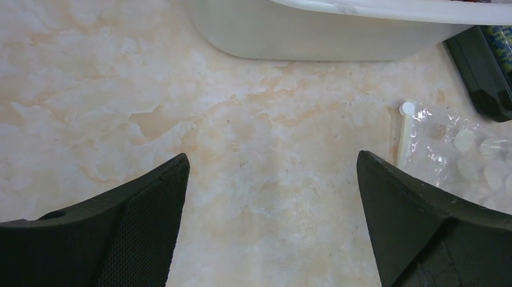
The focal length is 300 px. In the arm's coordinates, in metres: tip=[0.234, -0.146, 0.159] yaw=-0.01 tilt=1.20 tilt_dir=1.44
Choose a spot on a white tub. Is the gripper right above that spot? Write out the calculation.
White tub: pixel (266, 16)
Spot straight below the gripper: (226, 186)
Gap right in the image: about 0.007 m
Gap up in the image: about 0.115 m
Image right, in the arm's axes = (cos(yaw), sin(yaw)) = (cos(-0.01), sin(-0.01)) = (1.000, -0.010)
Image up, in the arm's axes = (-sin(yaw), cos(yaw)) = (0.010, 1.000)
Move = gap right * image right + gap up * image up = 0.007 * (1.000, -0.010) + 0.115 * (0.010, 1.000) = (0.008, 0.115) m
Goal = tip + move = (0.234, -0.146) + (0.008, 0.115) = (0.242, -0.031) m
Distance to move = sqrt(0.008^2 + 0.115^2) = 0.115 m
Lined up (within 0.02 m)? 0.115 >= 0.02, so no
